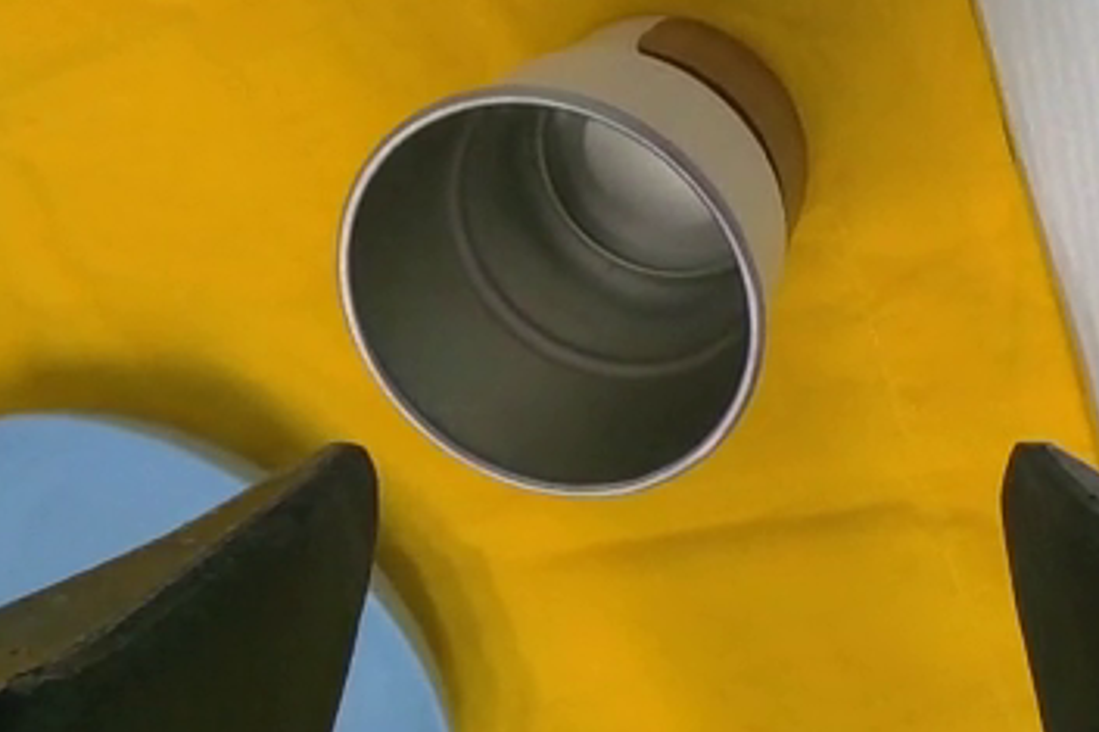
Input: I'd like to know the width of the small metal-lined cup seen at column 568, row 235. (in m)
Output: 0.096 m
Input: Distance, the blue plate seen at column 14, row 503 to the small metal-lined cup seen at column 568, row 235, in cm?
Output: 21.2 cm
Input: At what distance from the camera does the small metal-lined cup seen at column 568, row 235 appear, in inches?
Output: 11.3 in
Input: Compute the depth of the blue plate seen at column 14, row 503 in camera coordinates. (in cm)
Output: 36.9 cm
